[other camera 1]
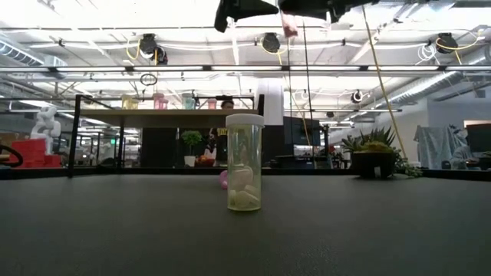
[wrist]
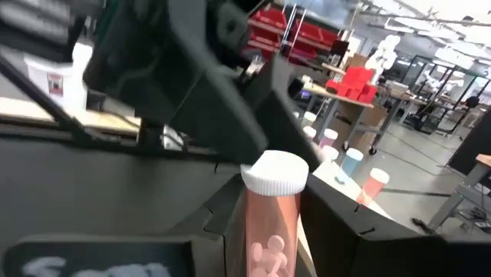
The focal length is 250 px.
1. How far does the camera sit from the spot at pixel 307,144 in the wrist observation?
0.13 meters
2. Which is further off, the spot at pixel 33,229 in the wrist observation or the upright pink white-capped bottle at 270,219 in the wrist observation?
The spot at pixel 33,229 in the wrist observation
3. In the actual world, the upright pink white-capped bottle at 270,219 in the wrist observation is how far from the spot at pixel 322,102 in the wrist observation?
3.89 meters
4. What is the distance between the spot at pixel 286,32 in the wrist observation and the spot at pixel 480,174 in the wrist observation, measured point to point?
3.39 meters
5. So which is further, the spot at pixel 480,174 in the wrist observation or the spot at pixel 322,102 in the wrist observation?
The spot at pixel 322,102 in the wrist observation
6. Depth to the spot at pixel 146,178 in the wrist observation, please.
0.52 meters
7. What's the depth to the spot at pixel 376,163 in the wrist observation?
3.50 meters
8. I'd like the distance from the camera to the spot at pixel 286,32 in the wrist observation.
4.34 meters
